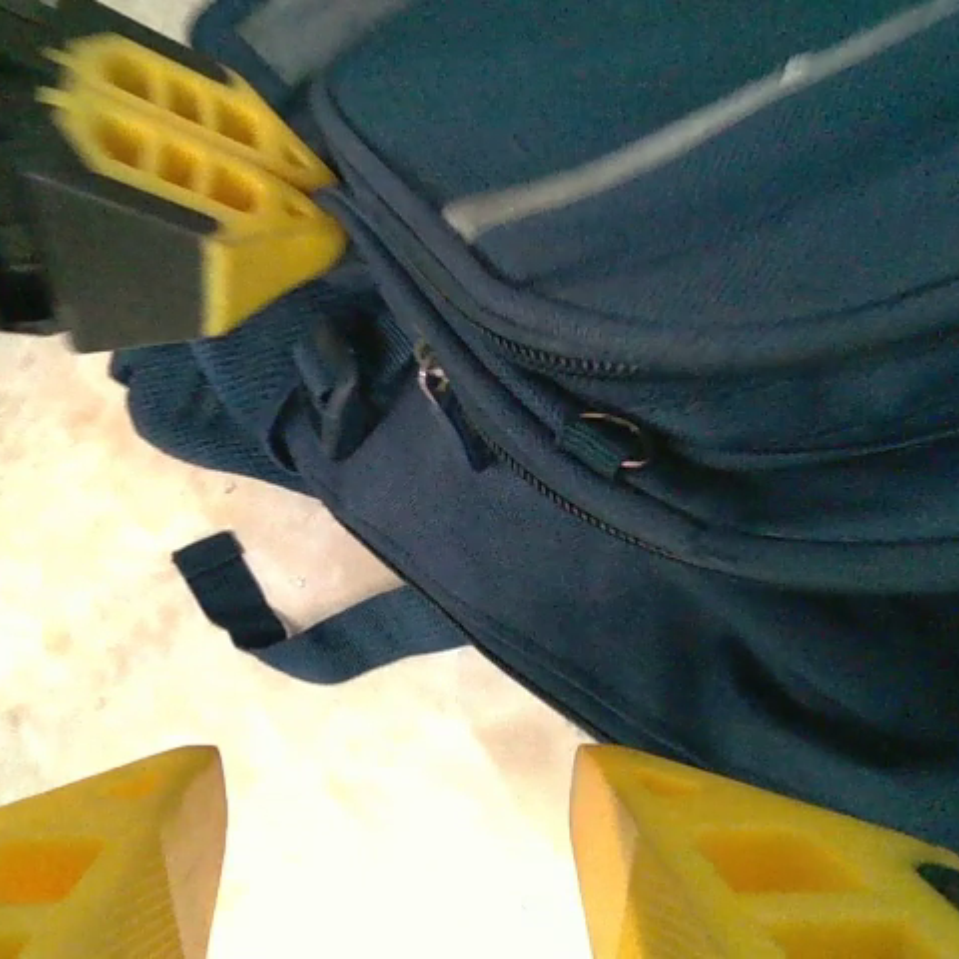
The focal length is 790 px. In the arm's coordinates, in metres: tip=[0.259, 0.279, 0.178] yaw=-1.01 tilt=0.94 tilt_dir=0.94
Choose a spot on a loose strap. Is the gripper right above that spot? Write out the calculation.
Loose strap: at (334, 640)
Going straight down, the gripper lands at: (652, 801)
Error right in the image ≈ -0.101 m
Error up in the image ≈ 0.055 m
Image right, in the arm's axes = (cos(yaw), sin(yaw)) = (cos(-1.01), sin(-1.01)) = (0.532, -0.847)
Image up, in the arm's axes = (-sin(yaw), cos(yaw)) = (0.847, 0.532)
Move = error right × image right + error up × image up = -0.101 × (0.532, -0.847) + 0.055 × (0.847, 0.532) = (-0.007, 0.115) m
New position = tip + move = (0.259, 0.279) + (-0.007, 0.115) = (0.252, 0.394) m
Length of the move = √((-0.007)² + 0.115²) = 0.115 m
Lined up (within 0.02 m)? 0.115 ≥ 0.02, so no
